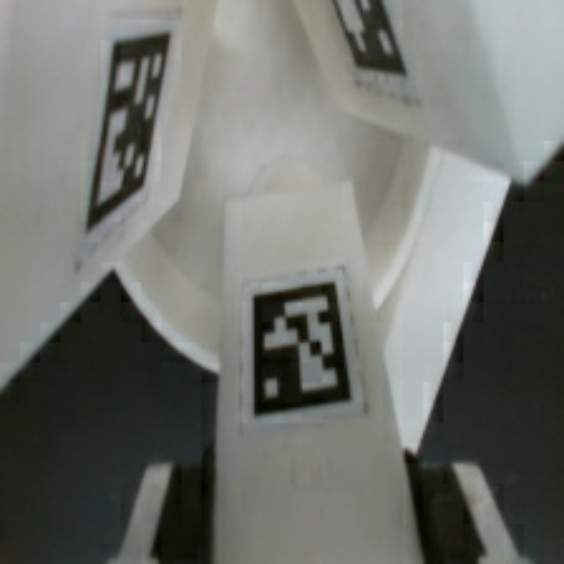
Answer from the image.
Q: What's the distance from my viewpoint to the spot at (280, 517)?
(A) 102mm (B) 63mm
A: B
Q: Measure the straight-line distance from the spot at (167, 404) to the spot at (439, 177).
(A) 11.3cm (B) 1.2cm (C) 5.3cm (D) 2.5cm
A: A
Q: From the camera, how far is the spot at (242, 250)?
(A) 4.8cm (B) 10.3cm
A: B
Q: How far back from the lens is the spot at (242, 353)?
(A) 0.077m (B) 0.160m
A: A
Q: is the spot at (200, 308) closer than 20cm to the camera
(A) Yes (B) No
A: A
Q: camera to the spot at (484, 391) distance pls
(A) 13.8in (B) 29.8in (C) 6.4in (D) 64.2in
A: C
